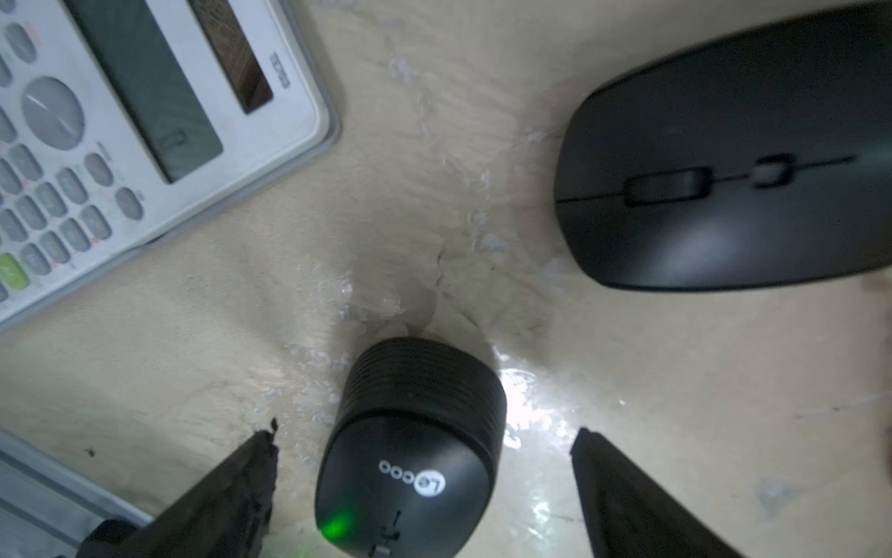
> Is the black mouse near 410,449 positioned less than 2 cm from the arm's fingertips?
yes
